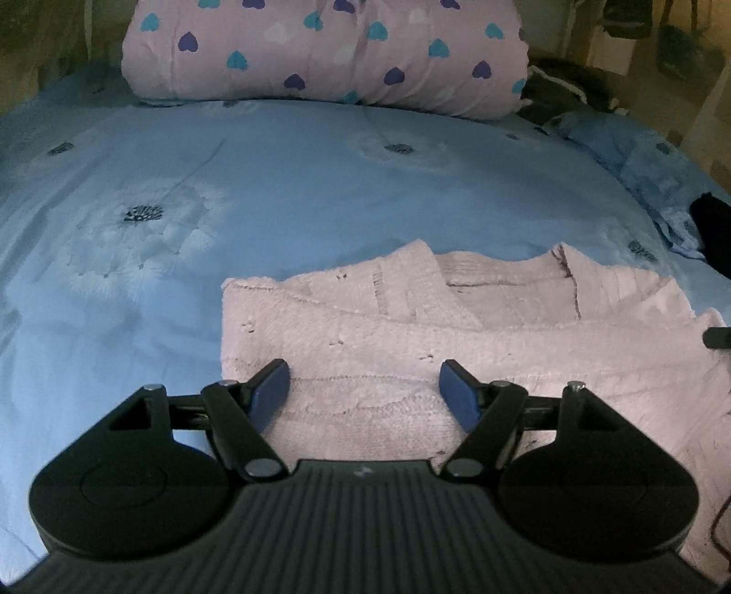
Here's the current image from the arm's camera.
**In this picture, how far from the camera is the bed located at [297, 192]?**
Approx. 31.4 cm

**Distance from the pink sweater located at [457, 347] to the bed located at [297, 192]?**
Approx. 22.2 cm

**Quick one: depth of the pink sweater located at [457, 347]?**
Approx. 16.4 cm

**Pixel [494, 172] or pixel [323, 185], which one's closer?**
Pixel [323, 185]

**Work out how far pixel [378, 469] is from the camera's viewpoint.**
Approx. 6.3 cm

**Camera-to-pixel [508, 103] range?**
Approx. 63.0 cm

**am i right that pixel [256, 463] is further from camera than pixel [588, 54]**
No

